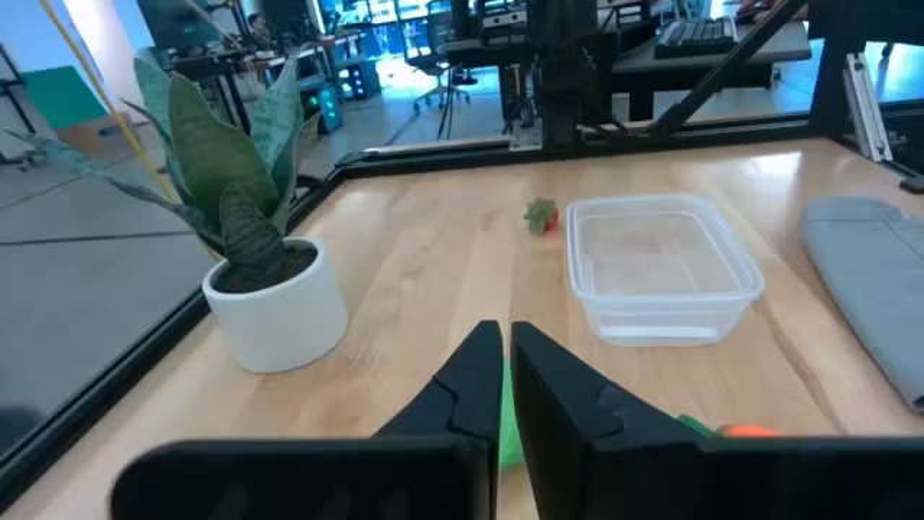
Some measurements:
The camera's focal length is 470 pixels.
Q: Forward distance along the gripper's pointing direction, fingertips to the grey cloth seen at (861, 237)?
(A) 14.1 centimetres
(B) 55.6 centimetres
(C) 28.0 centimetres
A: (C) 28.0 centimetres
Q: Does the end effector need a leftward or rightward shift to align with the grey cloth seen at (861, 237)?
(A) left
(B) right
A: (B) right
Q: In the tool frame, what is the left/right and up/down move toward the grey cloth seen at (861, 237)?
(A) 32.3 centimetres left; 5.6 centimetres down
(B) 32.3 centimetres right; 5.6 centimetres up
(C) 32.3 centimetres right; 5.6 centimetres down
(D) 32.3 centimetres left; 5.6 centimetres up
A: (C) 32.3 centimetres right; 5.6 centimetres down
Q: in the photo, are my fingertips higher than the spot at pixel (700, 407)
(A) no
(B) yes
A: (B) yes
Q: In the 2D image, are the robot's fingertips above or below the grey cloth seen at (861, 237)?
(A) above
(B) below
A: (B) below
